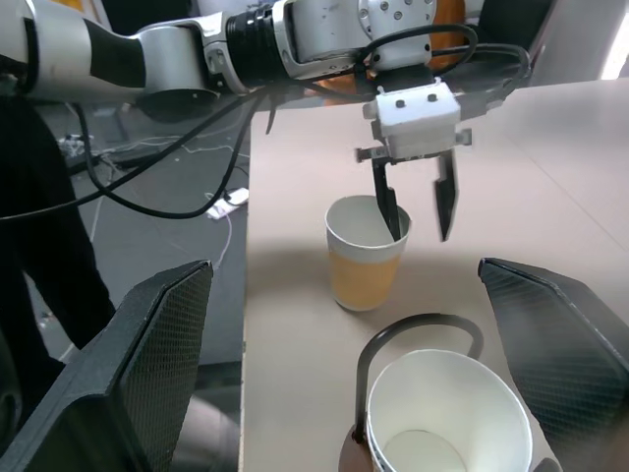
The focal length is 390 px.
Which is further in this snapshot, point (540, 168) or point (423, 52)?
point (540, 168)

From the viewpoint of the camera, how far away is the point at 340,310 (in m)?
0.365

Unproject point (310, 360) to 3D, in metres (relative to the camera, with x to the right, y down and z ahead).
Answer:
(0.001, 0.106, 0.329)

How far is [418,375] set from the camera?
22.9 centimetres

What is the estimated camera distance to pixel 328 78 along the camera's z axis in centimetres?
31.3

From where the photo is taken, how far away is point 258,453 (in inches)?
10.82

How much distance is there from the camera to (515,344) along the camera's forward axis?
8.7 cm

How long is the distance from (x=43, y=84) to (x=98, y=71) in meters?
0.036

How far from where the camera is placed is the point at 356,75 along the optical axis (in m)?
0.299

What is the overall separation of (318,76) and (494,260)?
0.828ft

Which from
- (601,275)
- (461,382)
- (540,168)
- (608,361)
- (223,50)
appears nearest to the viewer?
(608,361)

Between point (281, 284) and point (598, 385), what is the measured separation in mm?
339

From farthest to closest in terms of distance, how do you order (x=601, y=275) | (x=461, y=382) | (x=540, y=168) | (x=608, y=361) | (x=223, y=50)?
(x=540, y=168) → (x=601, y=275) → (x=223, y=50) → (x=461, y=382) → (x=608, y=361)

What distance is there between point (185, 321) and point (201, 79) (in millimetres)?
280

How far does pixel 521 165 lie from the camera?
1.751 feet

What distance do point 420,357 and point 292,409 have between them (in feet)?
0.418

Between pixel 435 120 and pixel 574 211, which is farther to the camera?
pixel 574 211

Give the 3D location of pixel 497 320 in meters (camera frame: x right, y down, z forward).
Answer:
(0.046, 0.021, 0.095)

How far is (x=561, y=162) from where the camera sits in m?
0.533

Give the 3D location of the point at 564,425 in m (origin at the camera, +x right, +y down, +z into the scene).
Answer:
(0.047, 0.035, 0.070)

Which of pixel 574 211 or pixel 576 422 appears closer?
pixel 576 422

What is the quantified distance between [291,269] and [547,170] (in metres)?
0.382

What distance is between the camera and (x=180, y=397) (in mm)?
77
